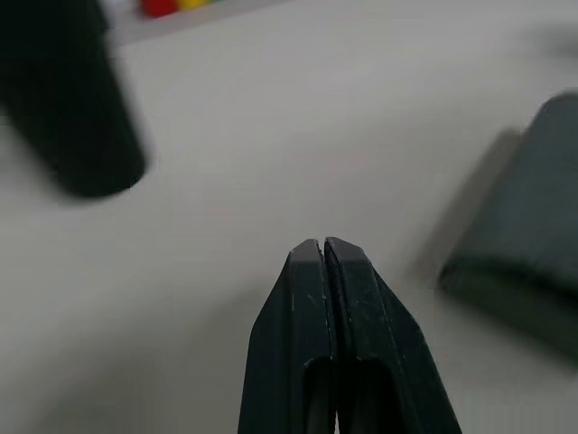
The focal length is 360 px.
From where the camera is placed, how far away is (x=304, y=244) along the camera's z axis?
88 millimetres

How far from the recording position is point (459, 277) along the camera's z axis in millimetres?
140

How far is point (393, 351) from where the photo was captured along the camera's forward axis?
2.31 inches

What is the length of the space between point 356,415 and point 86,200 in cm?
19.2

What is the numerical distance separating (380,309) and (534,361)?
0.09 meters

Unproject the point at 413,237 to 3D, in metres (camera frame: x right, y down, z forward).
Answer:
(0.058, 0.008, 0.164)

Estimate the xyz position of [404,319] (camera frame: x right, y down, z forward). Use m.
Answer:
(0.021, 0.018, 0.065)

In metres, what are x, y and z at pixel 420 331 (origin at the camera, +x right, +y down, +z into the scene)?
(0.024, 0.020, 0.063)

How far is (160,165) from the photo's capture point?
0.22 m

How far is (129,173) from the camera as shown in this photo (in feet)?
0.67

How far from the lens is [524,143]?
186mm

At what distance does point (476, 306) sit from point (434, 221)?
0.156ft

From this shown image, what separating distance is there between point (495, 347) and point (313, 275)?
0.301ft

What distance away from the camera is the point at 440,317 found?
0.13 meters

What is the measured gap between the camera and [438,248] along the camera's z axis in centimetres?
15.8

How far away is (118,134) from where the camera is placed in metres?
0.19

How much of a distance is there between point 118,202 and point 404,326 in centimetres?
17.9
